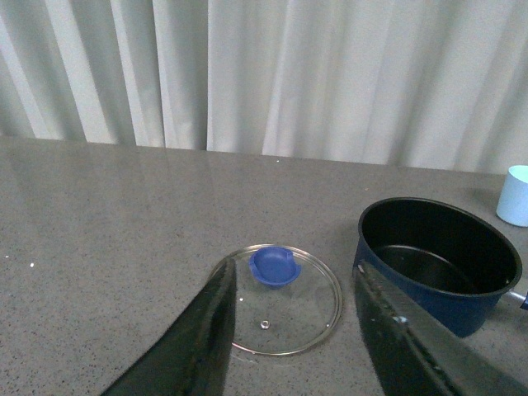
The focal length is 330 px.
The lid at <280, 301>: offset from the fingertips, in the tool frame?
Shift 0.5 in right, 9.1 in down and 8.1 in forward.
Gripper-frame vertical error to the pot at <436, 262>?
In the end effector's frame, the vertical correction needed to align with the pot at <436, 262> is 9.0 in down.
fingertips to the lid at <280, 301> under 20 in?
Yes
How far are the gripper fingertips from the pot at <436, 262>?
Distance is 16.7 in.
